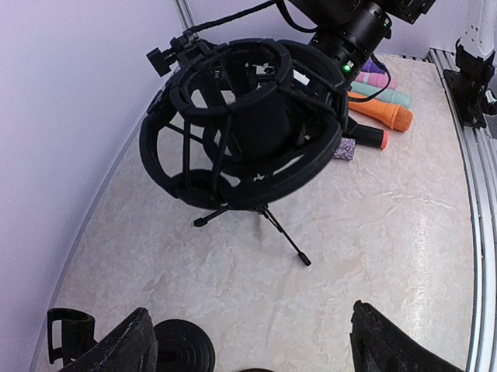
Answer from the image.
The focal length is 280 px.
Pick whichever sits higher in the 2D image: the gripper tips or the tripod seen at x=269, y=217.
the tripod seen at x=269, y=217

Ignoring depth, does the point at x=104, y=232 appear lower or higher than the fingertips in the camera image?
higher

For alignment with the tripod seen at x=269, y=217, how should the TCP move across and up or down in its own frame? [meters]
0.032 meters to the right; 0.138 meters down

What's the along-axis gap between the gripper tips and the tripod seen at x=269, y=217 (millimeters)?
291 millimeters

